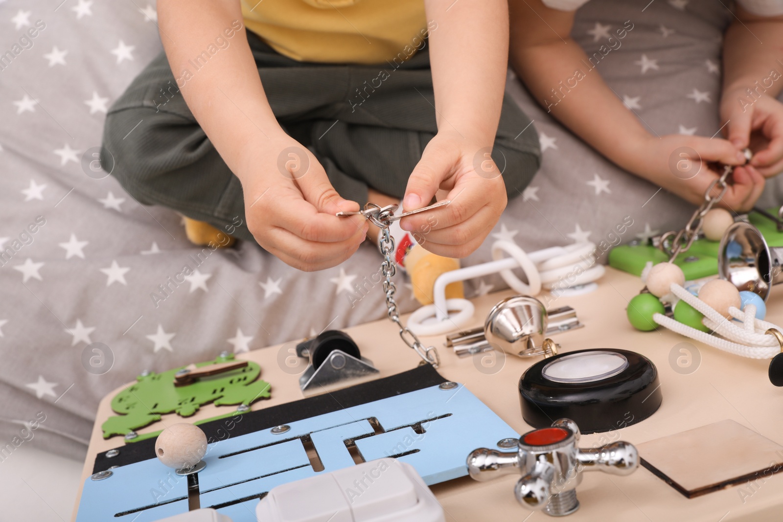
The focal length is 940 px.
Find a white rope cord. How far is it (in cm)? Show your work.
Location: (724, 322)
Edges: (671, 289), (778, 348)
Apparent size = √((778 − 671)² + (348 − 289)²) = 122 px
Physical size ≈ 6.7 cm
Distance = focal length × physical size ÷ apparent size = 940 × 6.7 ÷ 122 = 51.6 cm
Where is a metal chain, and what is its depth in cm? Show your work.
Location: (391, 289)
Edges: (374, 215), (432, 365)
Apparent size = √((432 − 374)² + (365 − 215)²) = 161 px
Physical size ≈ 8.6 cm
Distance = focal length × physical size ÷ apparent size = 940 × 8.6 ÷ 161 = 50.2 cm
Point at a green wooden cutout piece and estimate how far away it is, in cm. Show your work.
Location: (182, 397)
Edges: (101, 426), (264, 380)
Apparent size = √((264 − 101)² + (426 − 380)²) = 169 px
Physical size ≈ 10.4 cm
Distance = focal length × physical size ÷ apparent size = 940 × 10.4 ÷ 169 = 57.8 cm
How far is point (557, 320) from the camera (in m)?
0.60
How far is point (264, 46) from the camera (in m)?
0.73
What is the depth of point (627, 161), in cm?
72.8
